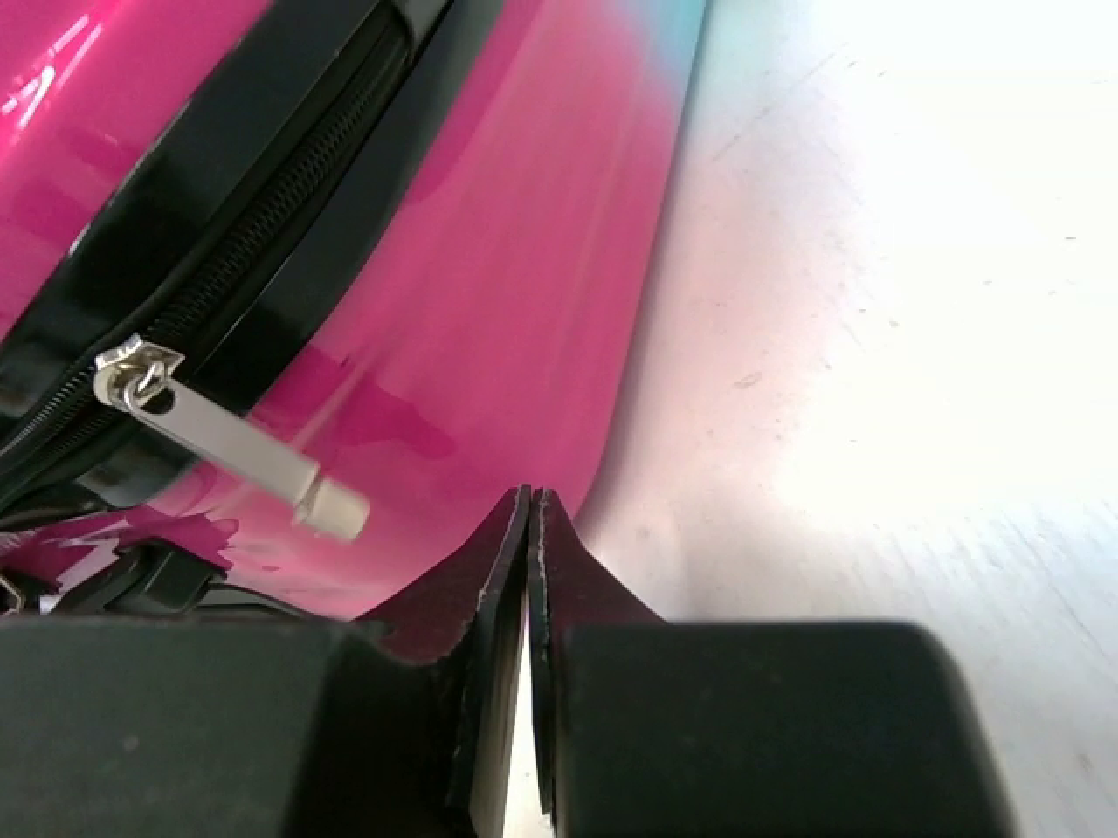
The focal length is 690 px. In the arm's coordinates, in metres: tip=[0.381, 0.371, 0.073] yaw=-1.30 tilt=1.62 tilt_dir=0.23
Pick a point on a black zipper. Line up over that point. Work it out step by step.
Black zipper: pixel (67, 419)
Spot straight below the gripper: (644, 596)
Error right in the picture ≈ -0.050 m
Error up in the picture ≈ -0.005 m, after correcting for the viewing angle (in raw pixels, the point is above the landing spot)
Picture right, in the arm's axes = (cos(yaw), sin(yaw)) = (cos(-1.30), sin(-1.30)) = (0.267, -0.964)
Picture up, in the arm's axes = (-sin(yaw), cos(yaw)) = (0.964, 0.267)
Move = error right · picture right + error up · picture up = -0.050 · (0.267, -0.964) + (-0.005) · (0.964, 0.267) = (-0.018, 0.047) m
Target = tip + move = (0.381, 0.371) + (-0.018, 0.047) = (0.363, 0.418) m
Distance to move = √((-0.018)² + 0.047²) = 0.050 m
Lined up already (within 0.02 m)? 0.050 ≥ 0.02, so no
